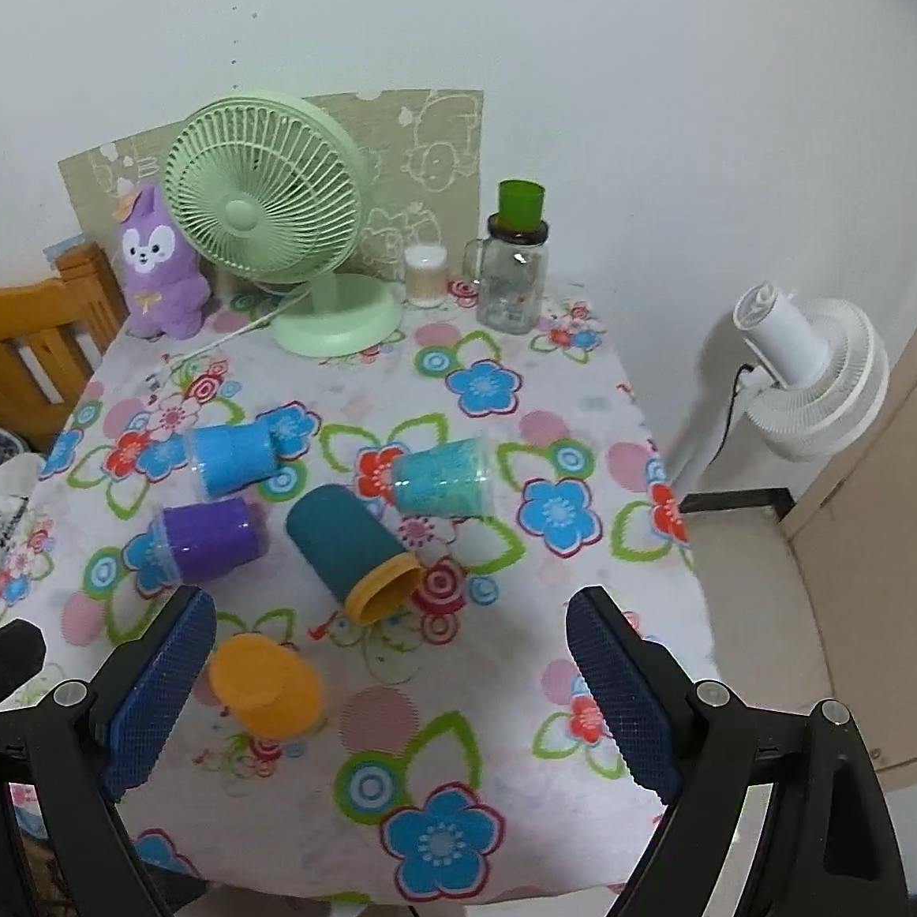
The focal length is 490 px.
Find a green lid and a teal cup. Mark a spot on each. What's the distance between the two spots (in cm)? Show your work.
Green lid: at (518, 196), depth ≈ 45.6 cm
Teal cup: at (448, 480), depth ≈ 38.6 cm
Offset in the image plane ≈ 31.5 cm
Depth offset = 45.6 - 38.6 = 7.0 cm
Distance = sqrt(offset in the image plane^2 + depth offset^2) = sqrt(31.5^2 + 7.0^2) = 32.3 cm
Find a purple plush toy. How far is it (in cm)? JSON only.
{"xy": [167, 289], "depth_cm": 57.9}
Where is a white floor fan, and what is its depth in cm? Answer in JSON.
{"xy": [803, 406], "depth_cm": 52.8}
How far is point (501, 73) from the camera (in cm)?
44.2
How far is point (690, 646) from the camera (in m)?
0.331
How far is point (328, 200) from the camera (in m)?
0.388
